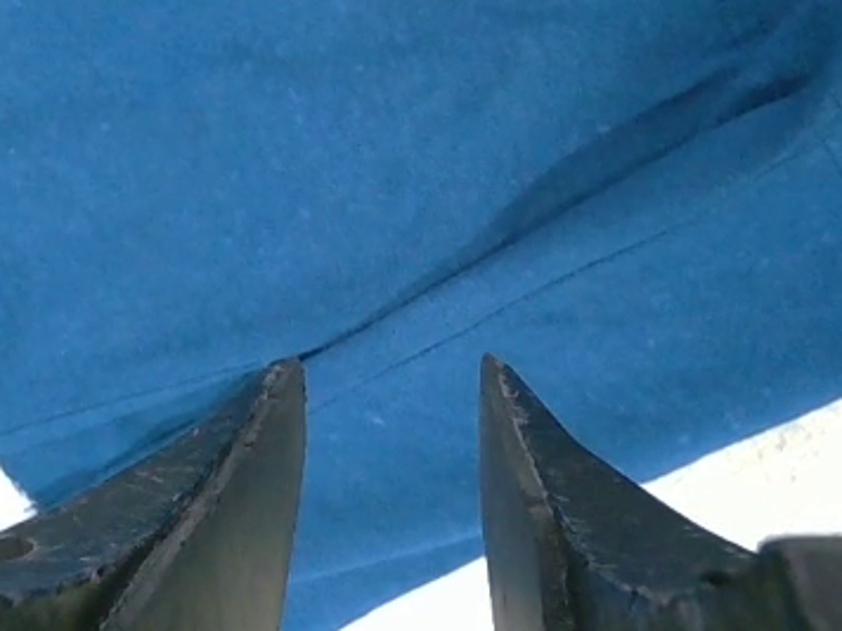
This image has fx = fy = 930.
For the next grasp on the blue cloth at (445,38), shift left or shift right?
Right.
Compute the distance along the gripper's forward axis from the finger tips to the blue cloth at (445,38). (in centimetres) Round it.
10cm.
